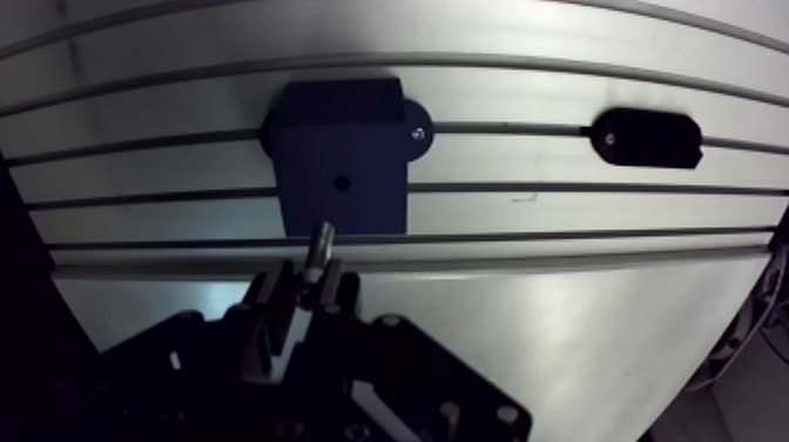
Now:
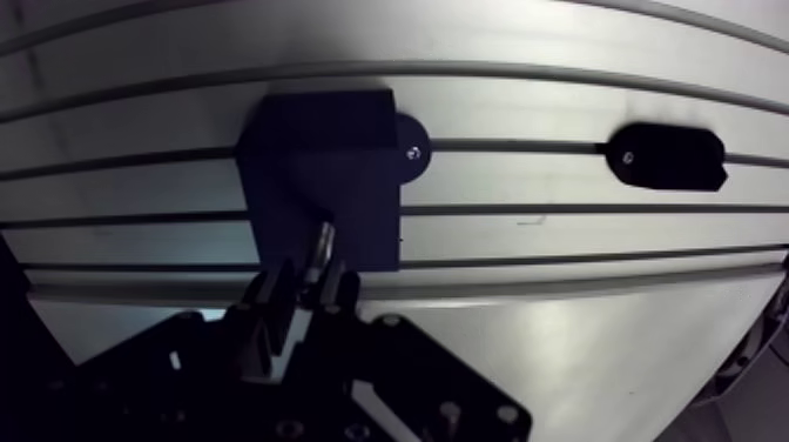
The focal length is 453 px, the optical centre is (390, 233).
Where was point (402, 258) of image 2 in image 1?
[409, 229]
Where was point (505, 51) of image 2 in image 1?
[497, 44]
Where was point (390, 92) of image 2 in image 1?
[398, 80]
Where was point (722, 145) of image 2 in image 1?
[699, 128]
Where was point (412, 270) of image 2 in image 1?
[417, 244]
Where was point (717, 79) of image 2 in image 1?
[692, 68]
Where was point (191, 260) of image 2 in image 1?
[214, 236]
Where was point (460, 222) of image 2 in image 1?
[461, 199]
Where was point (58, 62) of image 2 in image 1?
[98, 52]
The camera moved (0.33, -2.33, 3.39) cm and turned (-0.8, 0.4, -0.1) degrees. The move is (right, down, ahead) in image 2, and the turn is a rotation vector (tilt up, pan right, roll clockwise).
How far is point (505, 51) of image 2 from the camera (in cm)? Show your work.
Match in image 1: (497, 44)
Lens distortion: too large to triangulate
Depth by eye ≈ 23.1 cm
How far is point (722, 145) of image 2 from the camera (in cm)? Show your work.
Match in image 1: (699, 128)
Lens distortion: too large to triangulate
Depth by eye ≈ 25.7 cm
